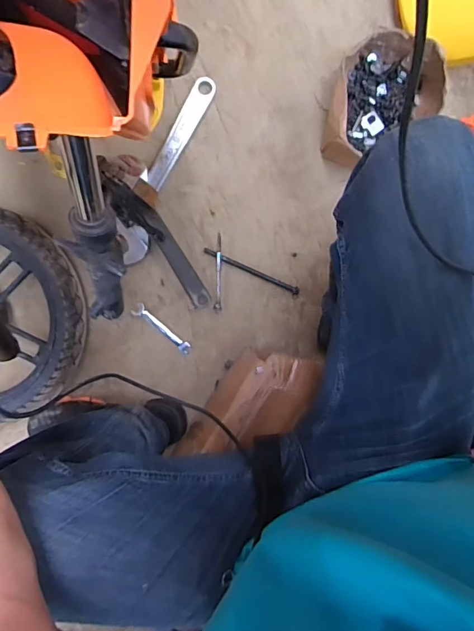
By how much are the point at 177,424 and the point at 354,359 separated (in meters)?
0.431

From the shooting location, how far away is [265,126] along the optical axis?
773mm

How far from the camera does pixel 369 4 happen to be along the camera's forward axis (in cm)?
75.1

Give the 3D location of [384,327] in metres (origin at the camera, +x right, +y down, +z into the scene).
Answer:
(0.139, 0.011, 0.408)

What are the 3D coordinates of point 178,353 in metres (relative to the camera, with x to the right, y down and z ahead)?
(-0.110, 0.071, 0.808)

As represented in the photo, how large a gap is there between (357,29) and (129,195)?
50.0 centimetres

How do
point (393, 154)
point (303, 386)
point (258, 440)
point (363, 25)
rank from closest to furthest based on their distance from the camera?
point (393, 154) < point (258, 440) < point (303, 386) < point (363, 25)

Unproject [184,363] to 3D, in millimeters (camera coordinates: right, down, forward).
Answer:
(-99, 91, 810)

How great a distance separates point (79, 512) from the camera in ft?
1.234

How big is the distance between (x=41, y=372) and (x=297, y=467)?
1.586 ft

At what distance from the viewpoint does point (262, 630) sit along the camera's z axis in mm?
284

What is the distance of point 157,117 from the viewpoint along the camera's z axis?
0.534 m

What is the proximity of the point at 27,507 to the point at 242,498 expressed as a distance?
21.0 cm

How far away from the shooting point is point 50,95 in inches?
10.18

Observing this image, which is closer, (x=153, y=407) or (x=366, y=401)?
(x=366, y=401)

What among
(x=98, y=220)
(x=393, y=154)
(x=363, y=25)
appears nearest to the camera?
(x=393, y=154)

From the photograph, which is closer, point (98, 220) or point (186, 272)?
point (98, 220)

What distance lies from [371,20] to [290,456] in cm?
74.4

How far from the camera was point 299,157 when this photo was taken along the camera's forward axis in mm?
777

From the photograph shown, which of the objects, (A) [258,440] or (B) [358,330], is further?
(A) [258,440]

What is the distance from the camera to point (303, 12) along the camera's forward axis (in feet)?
2.471

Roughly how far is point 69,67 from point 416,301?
0.316 meters

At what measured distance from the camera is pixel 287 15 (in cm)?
75.4
